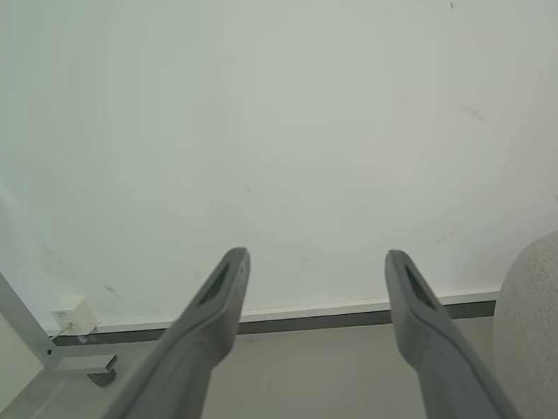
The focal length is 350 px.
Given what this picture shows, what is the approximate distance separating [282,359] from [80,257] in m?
0.566

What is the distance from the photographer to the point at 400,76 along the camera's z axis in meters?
0.545

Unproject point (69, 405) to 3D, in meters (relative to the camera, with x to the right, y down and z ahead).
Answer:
(-0.510, 0.477, 0.848)

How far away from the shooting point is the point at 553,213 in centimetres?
55.9

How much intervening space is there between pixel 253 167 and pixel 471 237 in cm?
44.0

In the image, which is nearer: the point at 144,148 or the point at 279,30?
the point at 279,30

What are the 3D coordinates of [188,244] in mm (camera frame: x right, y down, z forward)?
(-203, 80, 805)

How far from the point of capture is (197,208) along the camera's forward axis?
0.758 m

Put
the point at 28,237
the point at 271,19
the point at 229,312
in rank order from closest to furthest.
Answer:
1. the point at 229,312
2. the point at 271,19
3. the point at 28,237

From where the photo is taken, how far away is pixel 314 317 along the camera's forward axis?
0.794 meters

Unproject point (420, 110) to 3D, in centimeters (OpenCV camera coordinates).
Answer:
(23.3, -16.3, 55.7)

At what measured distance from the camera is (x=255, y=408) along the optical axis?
0.673 metres

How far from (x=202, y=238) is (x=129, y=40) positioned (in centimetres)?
39.3

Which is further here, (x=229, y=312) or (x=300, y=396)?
(x=300, y=396)

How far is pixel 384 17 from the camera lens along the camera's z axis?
520 millimetres

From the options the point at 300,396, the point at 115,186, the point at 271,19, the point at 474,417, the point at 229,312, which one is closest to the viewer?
the point at 474,417

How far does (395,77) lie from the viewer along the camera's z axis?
1.800 feet

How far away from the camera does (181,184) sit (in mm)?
743

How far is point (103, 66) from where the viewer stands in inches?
26.74

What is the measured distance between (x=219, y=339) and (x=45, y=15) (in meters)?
0.796

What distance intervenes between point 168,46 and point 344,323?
660 millimetres

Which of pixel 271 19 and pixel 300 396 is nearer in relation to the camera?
pixel 271 19

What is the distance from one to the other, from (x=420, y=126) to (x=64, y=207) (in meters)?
0.797
